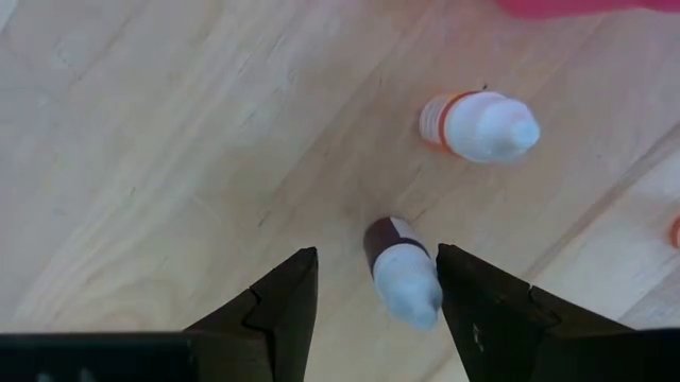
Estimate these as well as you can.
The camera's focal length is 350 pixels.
Which direction and how far sideways to align the fingertips with the bottle at (400,261)? Reply in plain English.
It's 0.005 m right.
Tell me how far into the scene the bottle at (400,261) sits, measured from the camera. Reply in plain English.
0.093 m, roughly.
